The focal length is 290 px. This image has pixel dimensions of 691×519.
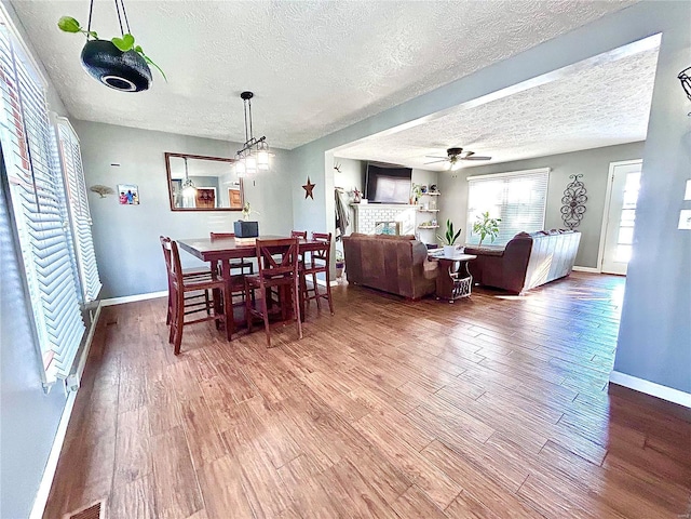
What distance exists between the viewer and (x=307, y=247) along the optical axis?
3152 millimetres

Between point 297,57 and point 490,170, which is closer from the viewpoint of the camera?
point 297,57

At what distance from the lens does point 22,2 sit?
65.7 inches

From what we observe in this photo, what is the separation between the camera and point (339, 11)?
180cm

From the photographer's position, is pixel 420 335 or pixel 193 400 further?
pixel 420 335

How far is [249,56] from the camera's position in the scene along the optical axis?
2279 mm

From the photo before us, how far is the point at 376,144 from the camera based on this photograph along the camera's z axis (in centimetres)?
511

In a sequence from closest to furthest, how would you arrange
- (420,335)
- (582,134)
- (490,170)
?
(420,335) → (582,134) → (490,170)

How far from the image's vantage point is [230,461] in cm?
141

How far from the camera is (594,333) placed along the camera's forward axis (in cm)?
283

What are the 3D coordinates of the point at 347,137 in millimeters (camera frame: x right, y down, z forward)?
(24, -1775, 4180)

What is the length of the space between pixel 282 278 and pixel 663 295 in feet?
9.28

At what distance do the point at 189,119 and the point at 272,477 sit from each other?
4.03 meters

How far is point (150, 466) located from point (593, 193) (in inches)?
300

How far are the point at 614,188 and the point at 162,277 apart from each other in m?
8.16

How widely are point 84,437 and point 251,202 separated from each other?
4025 millimetres

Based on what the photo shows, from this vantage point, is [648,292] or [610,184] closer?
[648,292]

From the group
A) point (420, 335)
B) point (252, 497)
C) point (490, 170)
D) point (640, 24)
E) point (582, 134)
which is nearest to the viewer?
point (252, 497)

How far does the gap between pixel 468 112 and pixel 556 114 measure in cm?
119

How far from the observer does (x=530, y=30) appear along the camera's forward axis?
2.06 m

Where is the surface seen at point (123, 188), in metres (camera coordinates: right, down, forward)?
(-3.10, -0.99, 4.00)

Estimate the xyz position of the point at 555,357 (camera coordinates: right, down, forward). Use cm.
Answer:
(174, 81, 237)

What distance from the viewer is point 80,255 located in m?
2.57
